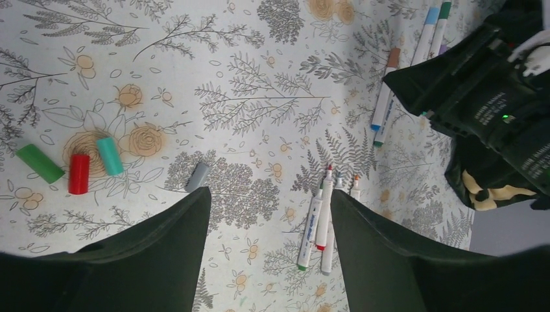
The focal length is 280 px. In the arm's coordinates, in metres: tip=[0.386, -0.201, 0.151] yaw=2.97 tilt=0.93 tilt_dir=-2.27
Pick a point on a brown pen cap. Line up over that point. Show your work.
Brown pen cap: at (394, 53)
Spot straight below the gripper: (191, 164)
Offset right in the image ≈ 0.290 m
Offset up in the image ≈ 0.141 m
Image right, in the arm's axes = (cos(yaw), sin(yaw)) = (cos(2.97), sin(2.97)) = (-0.985, 0.171)
Image up, in the arm's axes = (-sin(yaw), cos(yaw)) = (-0.171, -0.985)
Move = offset right × image right + offset up × image up = 0.290 × (-0.985, 0.171) + 0.141 × (-0.171, -0.985) = (-0.310, -0.089) m
Goal = tip + move = (0.386, -0.201) + (-0.310, -0.089) = (0.076, -0.290) m
Length of the move = √((-0.310)² + (-0.089)²) = 0.323 m
Lined up before moving (within 0.02 m)? 0.323 ≥ 0.02, so no
